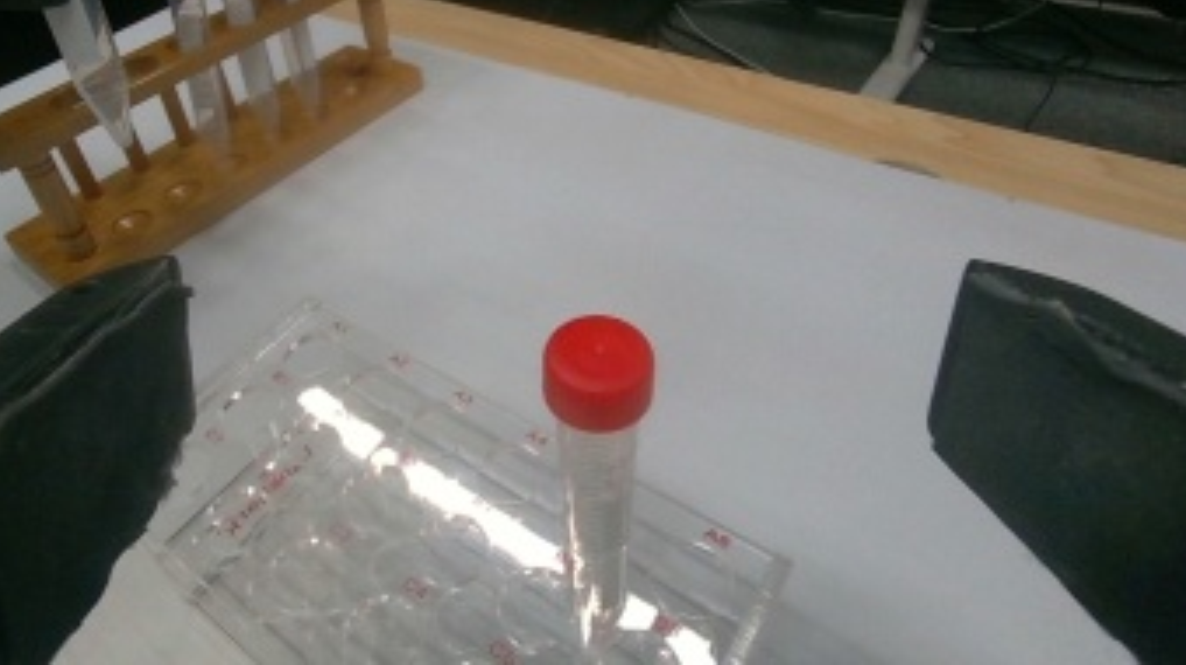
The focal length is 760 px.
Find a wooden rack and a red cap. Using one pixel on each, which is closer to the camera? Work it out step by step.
Wooden rack: at (113, 222), depth: about 37.9 cm
Red cap: at (599, 351), depth: about 14.2 cm
Comparison: 14.2 < 37.9
Closer: red cap
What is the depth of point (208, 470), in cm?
19.6
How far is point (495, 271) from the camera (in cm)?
34.8
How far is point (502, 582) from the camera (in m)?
0.168
